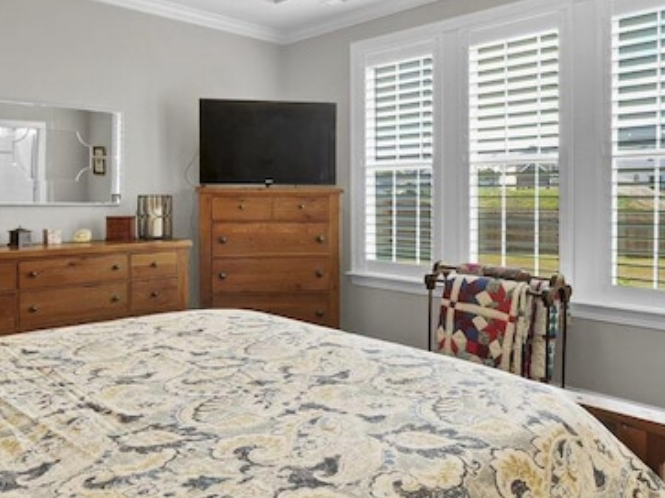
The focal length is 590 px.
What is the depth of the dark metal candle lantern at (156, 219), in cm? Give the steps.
Endpoints: (154, 193), (154, 240)
Actual size ≈ 33.9 cm
Apparent size = 240 - 193 = 47 px
Depth = focal length × actual size / apparent size = 590 × 33.9 / 47 = 425.6 cm
